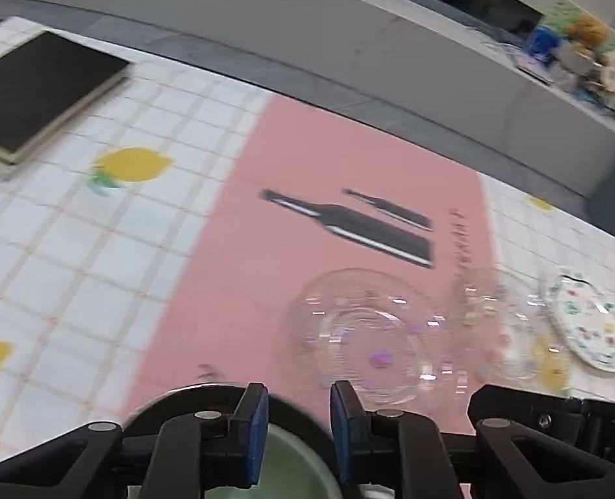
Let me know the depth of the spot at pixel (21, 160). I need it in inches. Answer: Looks like 14.6 in.
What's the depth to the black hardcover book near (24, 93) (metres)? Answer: It's about 0.412 m away.
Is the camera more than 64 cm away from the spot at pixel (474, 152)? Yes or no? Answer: yes
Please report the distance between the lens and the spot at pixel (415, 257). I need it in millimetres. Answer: Around 463 mm.
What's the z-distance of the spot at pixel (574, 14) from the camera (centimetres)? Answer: Its depth is about 139.1 cm.
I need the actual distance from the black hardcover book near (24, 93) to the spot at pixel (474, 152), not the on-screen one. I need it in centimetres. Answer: 140.5 cm or so.
